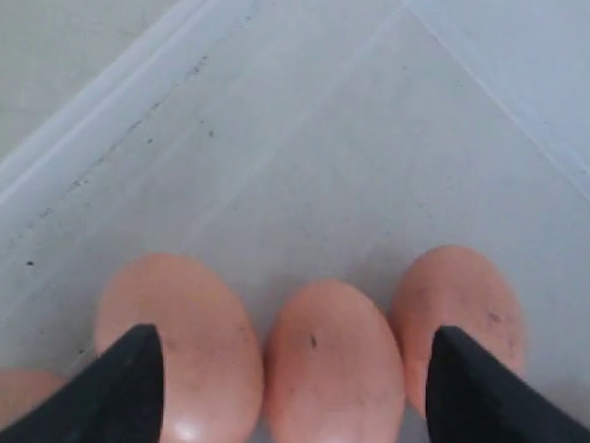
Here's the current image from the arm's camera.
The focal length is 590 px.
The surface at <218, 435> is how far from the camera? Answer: 0.152 m.
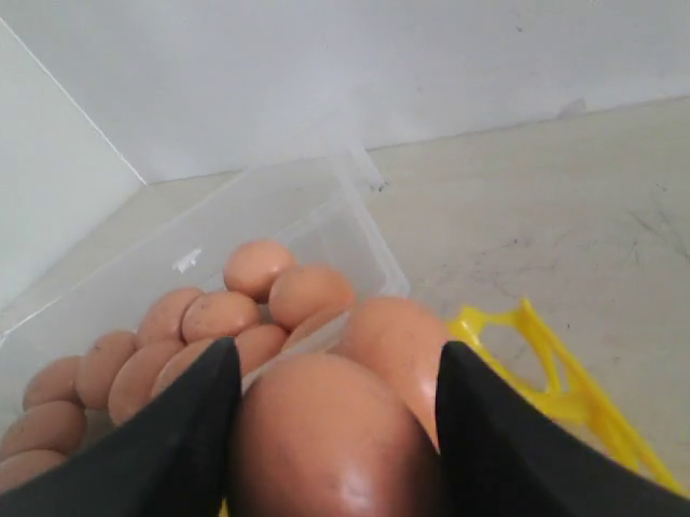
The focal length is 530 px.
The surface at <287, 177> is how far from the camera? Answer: 0.435 m.
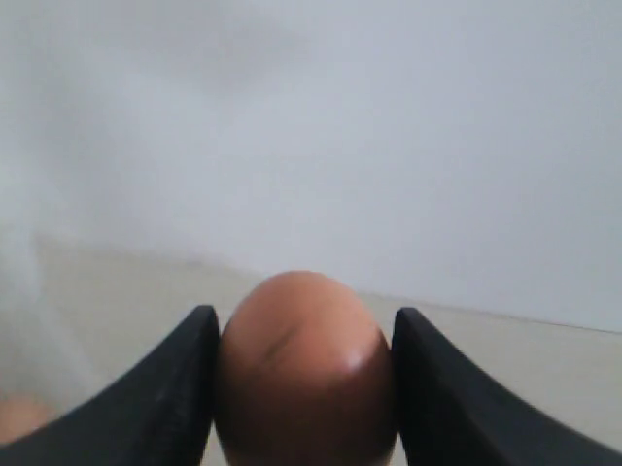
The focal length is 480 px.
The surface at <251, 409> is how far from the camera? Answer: 0.092 m.
